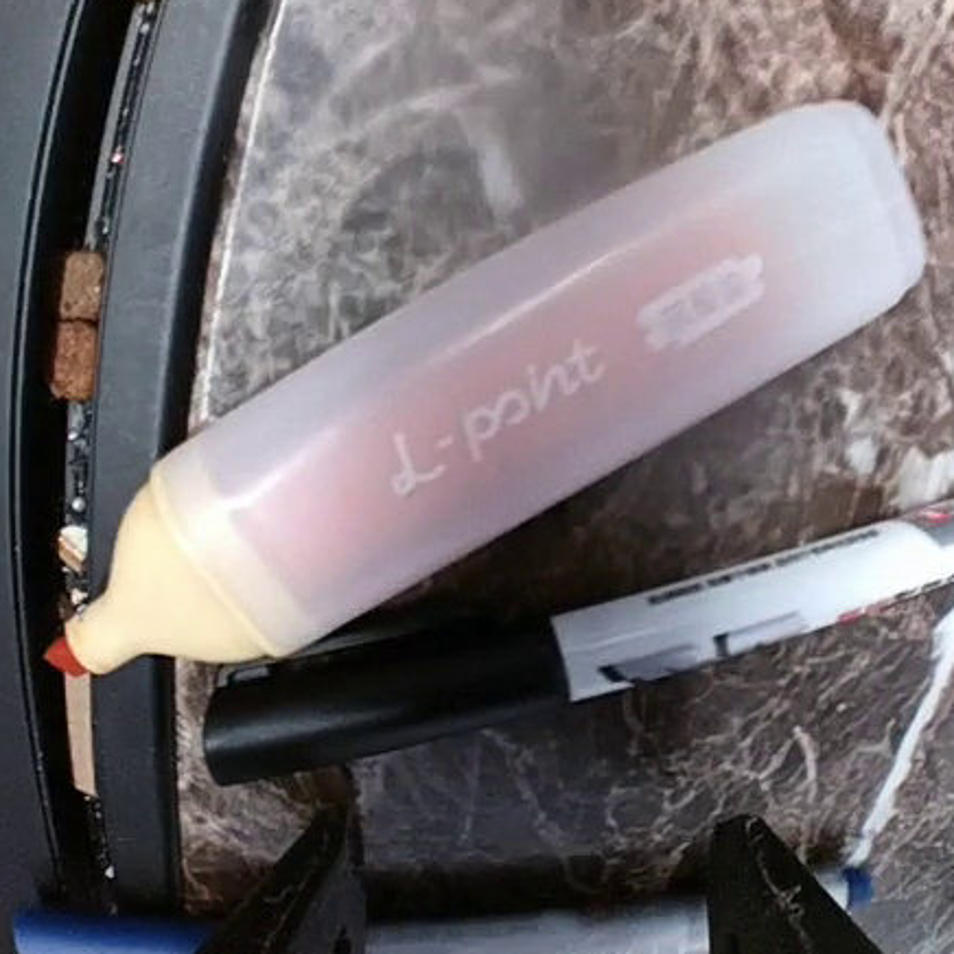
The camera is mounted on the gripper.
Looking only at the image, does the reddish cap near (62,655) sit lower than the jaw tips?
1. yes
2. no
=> 2. no
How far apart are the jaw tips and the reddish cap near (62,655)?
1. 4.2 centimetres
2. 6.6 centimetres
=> 2. 6.6 centimetres
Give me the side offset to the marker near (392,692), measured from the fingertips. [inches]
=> left: 0.6 inches
